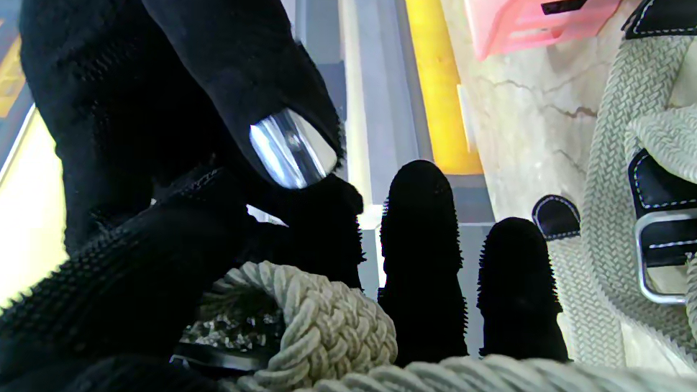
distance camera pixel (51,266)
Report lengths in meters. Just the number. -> 0.433
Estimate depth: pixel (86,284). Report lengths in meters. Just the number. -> 0.058
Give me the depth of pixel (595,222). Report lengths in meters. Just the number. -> 0.236
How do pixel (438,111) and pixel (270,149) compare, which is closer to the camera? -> pixel (270,149)
